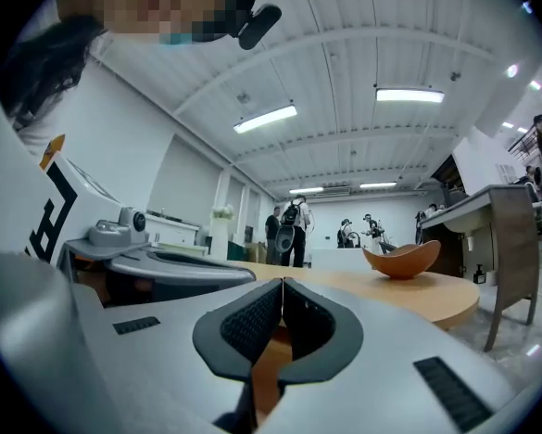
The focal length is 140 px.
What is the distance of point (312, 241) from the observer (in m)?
5.01

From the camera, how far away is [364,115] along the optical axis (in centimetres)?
183.6

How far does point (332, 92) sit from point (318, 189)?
120.54 inches

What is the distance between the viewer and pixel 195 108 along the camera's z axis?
6.709 ft

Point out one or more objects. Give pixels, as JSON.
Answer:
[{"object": "white vaulted ceiling", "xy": [350, 59]}]

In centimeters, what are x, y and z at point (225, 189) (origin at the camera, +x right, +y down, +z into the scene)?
(-119.3, -70.7, 355.2)

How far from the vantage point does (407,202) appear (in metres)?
3.55

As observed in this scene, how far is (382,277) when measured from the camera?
336 mm

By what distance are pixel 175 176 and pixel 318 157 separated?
330.8 cm

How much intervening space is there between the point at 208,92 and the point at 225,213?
2.42 m

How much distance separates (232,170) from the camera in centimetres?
375.4

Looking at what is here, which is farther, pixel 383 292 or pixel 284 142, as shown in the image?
pixel 284 142

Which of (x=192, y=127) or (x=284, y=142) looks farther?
(x=284, y=142)

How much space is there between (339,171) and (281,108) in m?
2.77

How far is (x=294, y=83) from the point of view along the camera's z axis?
1.58 metres

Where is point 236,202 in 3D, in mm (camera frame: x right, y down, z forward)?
(-1028, -425, 4127)

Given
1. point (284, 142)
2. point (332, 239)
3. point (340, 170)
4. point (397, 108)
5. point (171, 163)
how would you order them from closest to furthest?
point (397, 108)
point (171, 163)
point (284, 142)
point (340, 170)
point (332, 239)

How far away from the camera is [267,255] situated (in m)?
3.30
